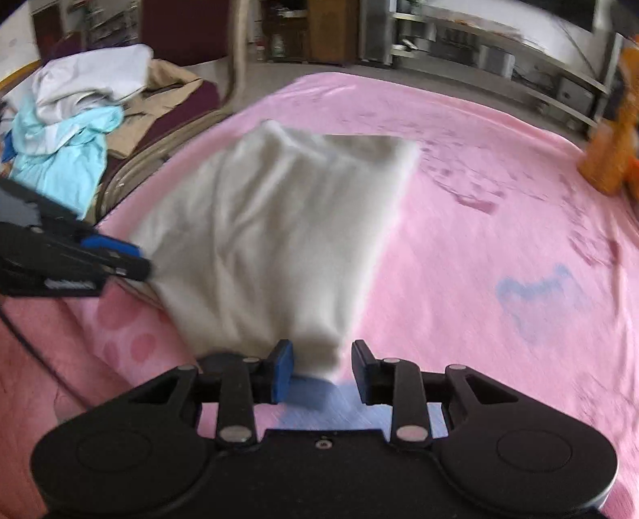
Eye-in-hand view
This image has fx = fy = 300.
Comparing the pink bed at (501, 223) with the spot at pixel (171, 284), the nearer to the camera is the spot at pixel (171, 284).
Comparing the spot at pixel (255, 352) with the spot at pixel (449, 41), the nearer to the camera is the spot at pixel (255, 352).
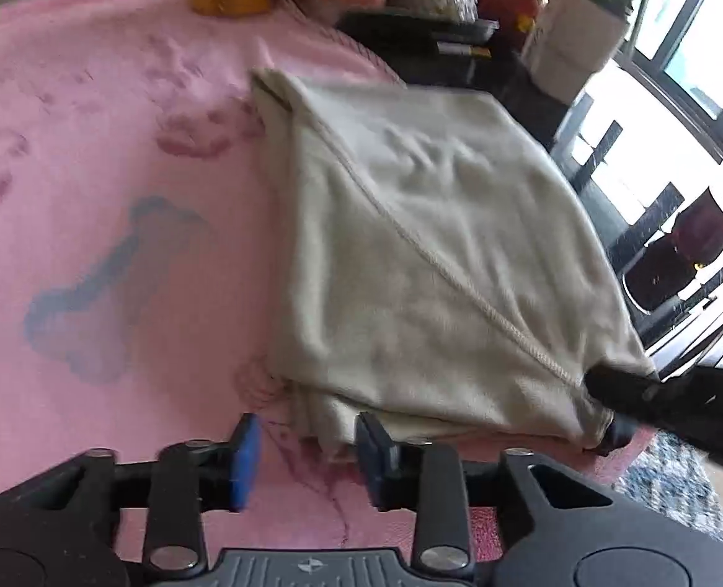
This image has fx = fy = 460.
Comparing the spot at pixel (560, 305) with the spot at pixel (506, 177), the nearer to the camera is the spot at pixel (560, 305).
